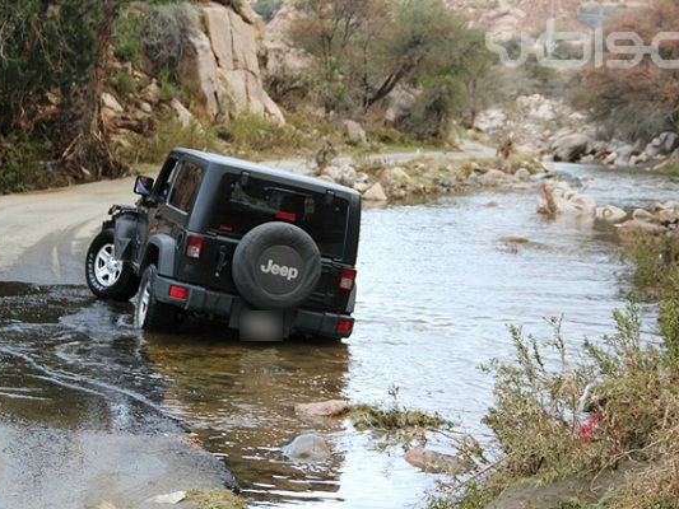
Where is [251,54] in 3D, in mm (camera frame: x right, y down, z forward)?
(-3651, -8334, 45404)

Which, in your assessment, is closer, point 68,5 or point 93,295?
point 93,295

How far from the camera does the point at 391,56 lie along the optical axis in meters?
57.9

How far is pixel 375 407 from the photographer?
27.3ft

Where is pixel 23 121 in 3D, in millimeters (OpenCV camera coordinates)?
(-6922, -2917, 23991)

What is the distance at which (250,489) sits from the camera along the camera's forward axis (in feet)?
20.6

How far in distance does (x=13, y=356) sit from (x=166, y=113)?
25801mm

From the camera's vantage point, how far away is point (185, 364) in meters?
9.49

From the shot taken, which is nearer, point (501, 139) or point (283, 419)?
point (283, 419)

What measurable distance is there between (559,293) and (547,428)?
1087 centimetres

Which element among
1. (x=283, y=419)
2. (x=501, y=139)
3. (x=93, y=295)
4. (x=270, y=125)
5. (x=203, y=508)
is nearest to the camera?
(x=203, y=508)

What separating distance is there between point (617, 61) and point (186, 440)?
61.1m

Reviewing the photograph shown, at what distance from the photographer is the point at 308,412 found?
824 cm

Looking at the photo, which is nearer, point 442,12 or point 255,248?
point 255,248

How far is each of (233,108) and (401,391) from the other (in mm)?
32517

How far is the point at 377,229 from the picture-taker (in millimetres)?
23776

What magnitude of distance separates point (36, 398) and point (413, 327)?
232 inches

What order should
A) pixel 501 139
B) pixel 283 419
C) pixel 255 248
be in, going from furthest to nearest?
pixel 501 139 → pixel 255 248 → pixel 283 419

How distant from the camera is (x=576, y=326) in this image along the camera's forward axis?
1346cm

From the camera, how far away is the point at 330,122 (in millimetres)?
50223

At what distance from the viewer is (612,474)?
5.38 meters

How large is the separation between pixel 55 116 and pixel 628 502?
2220cm

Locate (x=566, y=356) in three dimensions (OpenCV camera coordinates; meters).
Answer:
(2.31, 1.05, 11.12)
